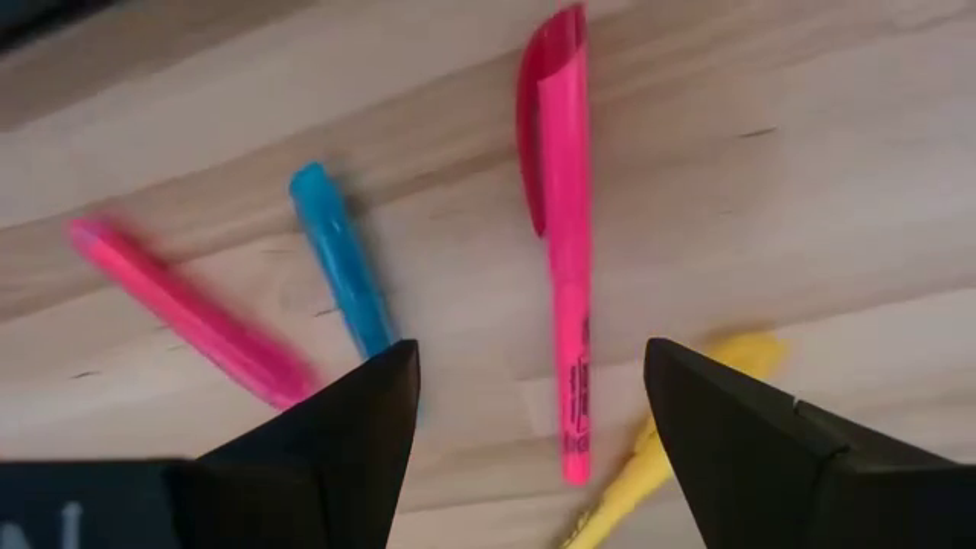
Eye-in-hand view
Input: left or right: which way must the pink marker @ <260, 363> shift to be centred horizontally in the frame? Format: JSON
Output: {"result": "right"}
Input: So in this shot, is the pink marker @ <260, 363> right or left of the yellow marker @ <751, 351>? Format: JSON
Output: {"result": "left"}
